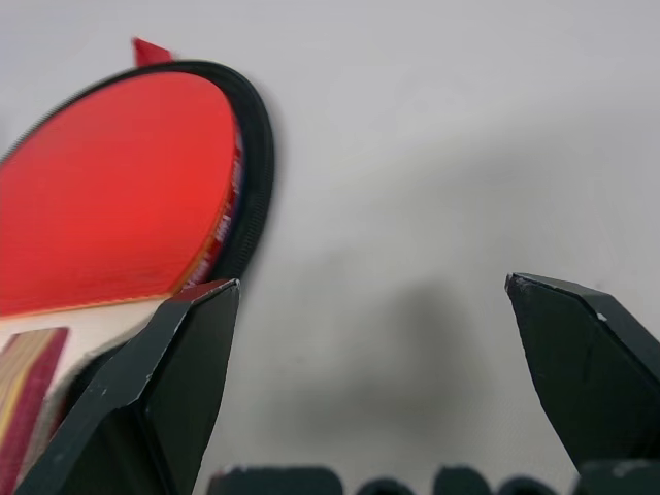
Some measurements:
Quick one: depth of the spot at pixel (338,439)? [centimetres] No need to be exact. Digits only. 12
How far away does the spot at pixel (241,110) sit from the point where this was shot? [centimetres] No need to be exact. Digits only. 19
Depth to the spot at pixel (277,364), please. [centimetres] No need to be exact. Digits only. 14
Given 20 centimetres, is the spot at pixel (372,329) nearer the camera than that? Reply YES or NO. YES
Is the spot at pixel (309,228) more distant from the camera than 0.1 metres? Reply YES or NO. YES
